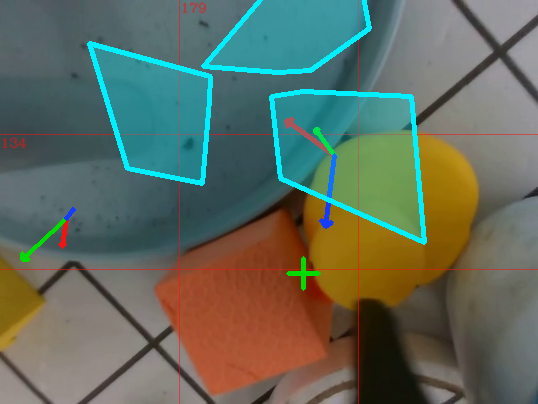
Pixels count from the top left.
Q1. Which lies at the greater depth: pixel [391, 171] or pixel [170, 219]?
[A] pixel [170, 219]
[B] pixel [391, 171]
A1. [A] pixel [170, 219]

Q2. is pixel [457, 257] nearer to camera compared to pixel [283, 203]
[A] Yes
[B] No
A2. [A] Yes

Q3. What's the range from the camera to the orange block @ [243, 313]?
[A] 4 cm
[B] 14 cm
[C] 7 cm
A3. [B] 14 cm

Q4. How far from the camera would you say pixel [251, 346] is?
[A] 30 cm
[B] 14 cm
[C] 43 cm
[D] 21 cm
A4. [B] 14 cm

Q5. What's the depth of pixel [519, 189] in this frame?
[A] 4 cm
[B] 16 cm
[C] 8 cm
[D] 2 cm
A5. [B] 16 cm

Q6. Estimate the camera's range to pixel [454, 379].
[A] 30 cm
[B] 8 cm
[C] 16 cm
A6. [C] 16 cm

